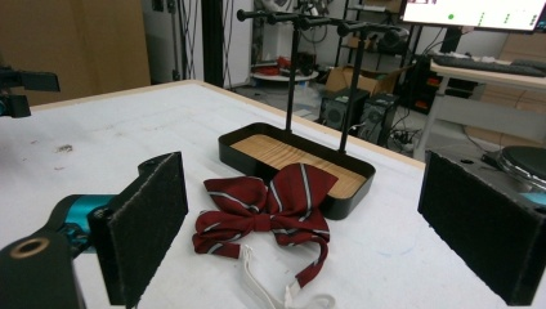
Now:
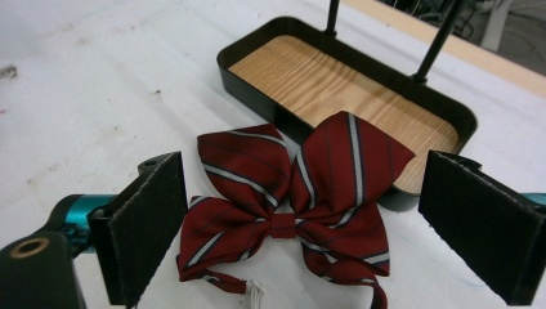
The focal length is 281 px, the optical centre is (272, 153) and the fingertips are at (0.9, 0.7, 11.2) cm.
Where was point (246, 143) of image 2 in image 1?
[237, 180]
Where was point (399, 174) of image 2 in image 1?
[330, 188]
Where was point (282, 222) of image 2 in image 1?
[262, 218]
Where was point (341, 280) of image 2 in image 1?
[300, 241]
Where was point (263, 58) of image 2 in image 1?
[246, 144]
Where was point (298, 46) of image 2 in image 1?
[268, 140]
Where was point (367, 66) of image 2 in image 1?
[312, 148]
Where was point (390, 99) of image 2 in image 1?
[327, 165]
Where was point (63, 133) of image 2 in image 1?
[106, 180]
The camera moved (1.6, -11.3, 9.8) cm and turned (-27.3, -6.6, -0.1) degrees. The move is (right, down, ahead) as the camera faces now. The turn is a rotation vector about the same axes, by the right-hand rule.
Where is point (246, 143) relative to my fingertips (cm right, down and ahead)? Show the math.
Match in image 1: (237, 180)
Lens distortion: small
With the camera's turn undone = (237, 180) rotated by (27.3, 6.6, 0.1) degrees = (269, 41)
Disparity in y = 41 − 143 = -102 px
Pixels from centre = 41 − 153 = -112 px
Depth = (focal length × move down − pixels from centre × move ahead) / disparity = (281 × (-11.3) − (-112) × 9.8) / (-102) = (-3175.3 − (-1097.6)) / (-102) = -2077.7 / (-102) = 20.4 cm
Right of the camera = (x − centre x) × depth / focal length = (246 − 272) × 20.4 / 281 = -1.9 cm
Down from the camera = (y − centre y) × depth / focal length = (143 − 153) × 20.4 / 281 = -0.7 cm
Offset = (right, down, depth) − fingertips = (-1.9, -0.7, 20.4) − (0.9, 0.7, 11.2) = (-2.8, -1.4, 9.2) cm
Between the fingers? no
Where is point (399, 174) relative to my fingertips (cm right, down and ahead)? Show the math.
Match in image 1: (330, 188)
Lens distortion: small
With the camera's turn undone = (330, 188) rotated by (27.3, 6.6, 0.1) degrees = (370, 48)
Disparity in y = 48 − 174 = -126 px
Pixels from centre = 48 − 153 = -105 px
Depth = (focal length × move down − pixels from centre × move ahead) / disparity = (281 × (-11.3) − (-105) × 9.8) / (-126) = (-3175.3 − (-1029)) / (-126) = -2146.3 / (-126) = 17.0 cm
Right of the camera = (x − centre x) × depth / focal length = (399 − 272) × 17.0 / 281 = 7.7 cm
Down from the camera = (y − centre y) × depth / focal length = (174 − 153) × 17.0 / 281 = 1.3 cm
Offset = (right, down, depth) − fingertips = (7.7, 1.3, 17.0) − (0.9, 0.7, 11.2) = (6.8, 0.6, 5.8) cm
Between the fingers? no
